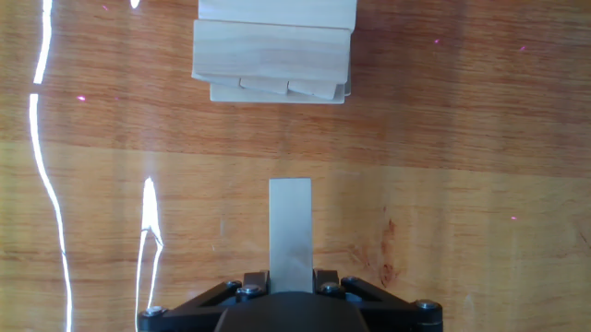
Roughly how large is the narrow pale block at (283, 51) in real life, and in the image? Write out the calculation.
Actual span ≈ 7.5 cm
Endpoints: (194, 46), (348, 56)
Span in the image = √((348 − 194)² + (56 − 46)²) = 154 px
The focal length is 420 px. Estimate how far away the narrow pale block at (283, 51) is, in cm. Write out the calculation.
Distance from the camera = focal length × actual span ÷ span in the image = 420 × 7.5 ÷ 154 = 20.5 cm
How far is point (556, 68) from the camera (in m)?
0.30
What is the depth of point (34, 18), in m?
0.30
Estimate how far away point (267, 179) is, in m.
0.31
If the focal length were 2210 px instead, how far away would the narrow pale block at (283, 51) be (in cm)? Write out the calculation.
Distance from the camera = focal length × actual span ÷ span in the image = 2210 × 7.5 ÷ 154 = 107.6 cm
